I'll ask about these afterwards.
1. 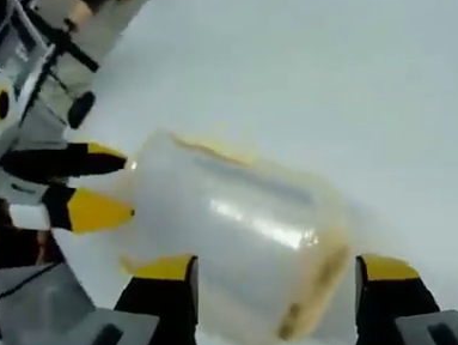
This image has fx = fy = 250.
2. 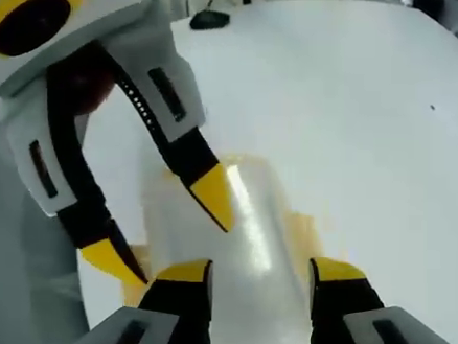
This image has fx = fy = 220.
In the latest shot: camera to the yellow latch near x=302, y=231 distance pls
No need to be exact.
Its depth is about 0.21 m.

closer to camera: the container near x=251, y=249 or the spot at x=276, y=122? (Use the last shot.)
I'd say the container near x=251, y=249.

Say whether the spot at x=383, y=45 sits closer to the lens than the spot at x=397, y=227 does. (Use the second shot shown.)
no

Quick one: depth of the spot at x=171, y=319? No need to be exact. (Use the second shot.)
The depth is 0.05 m.

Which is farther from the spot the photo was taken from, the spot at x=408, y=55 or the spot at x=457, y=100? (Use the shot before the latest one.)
The spot at x=408, y=55 is deeper.

